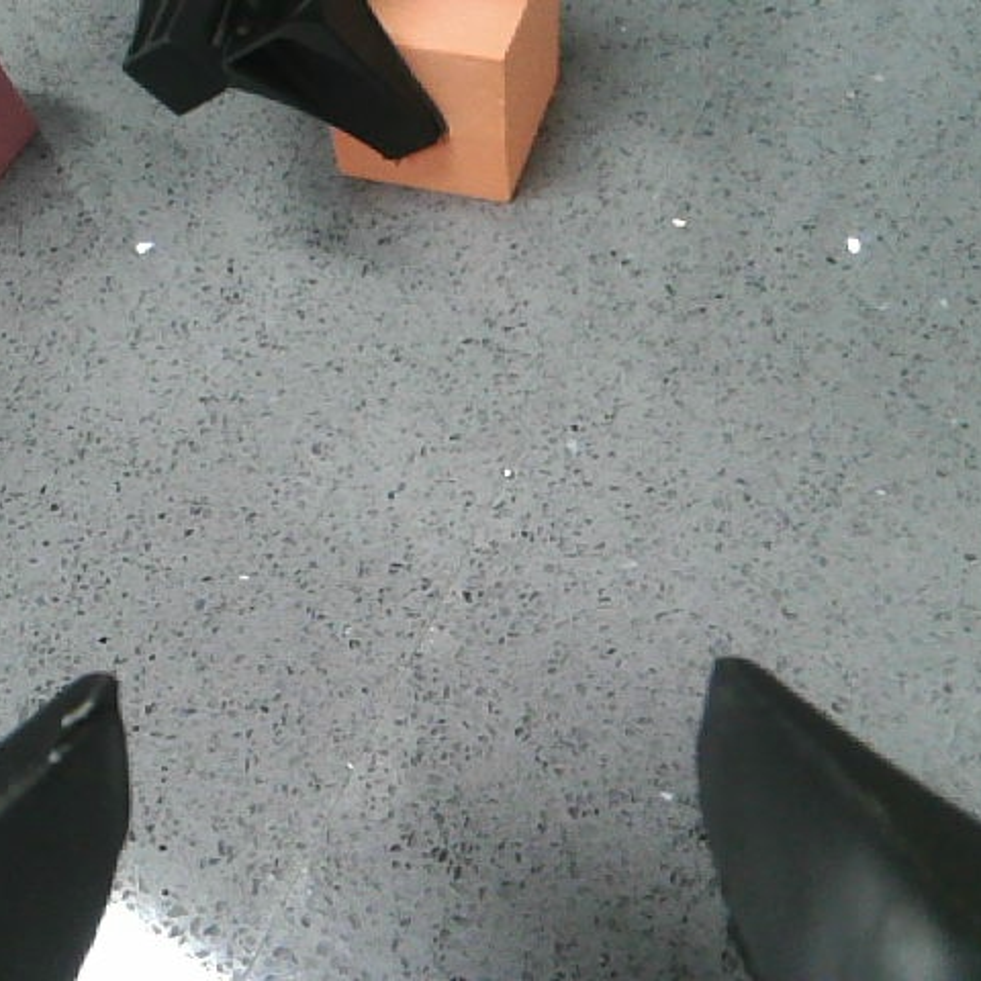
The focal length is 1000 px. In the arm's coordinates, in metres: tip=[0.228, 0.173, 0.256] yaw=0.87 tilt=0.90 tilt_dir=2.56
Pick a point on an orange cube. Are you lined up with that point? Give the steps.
Orange cube: pixel (483, 56)
Where the gripper would land if it went straight down: (529, 907)
Gap right in the image ≈ 0.006 m (measured in the arm's xy plane; from this camera angle, the point appears left of the landing spot)
Gap up in the image ≈ 0.217 m
Image right, in the arm's axes = (cos(yaw), sin(yaw)) = (cos(0.87), sin(0.87)) = (0.645, 0.764)
Image up, in the arm's axes = (-sin(yaw), cos(yaw)) = (-0.764, 0.645)
Move = gap right * image right + gap up * image up = 0.006 * (0.645, 0.764) + 0.217 * (-0.764, 0.645) = (-0.162, 0.145) m
Goal = tip + move = (0.228, 0.173) + (-0.162, 0.145) = (0.066, 0.318) m
Distance to move = sqrt((-0.162)^2 + 0.145^2) = 0.217 m
Lined up (within 0.02 m)? 0.217 >= 0.02, so no
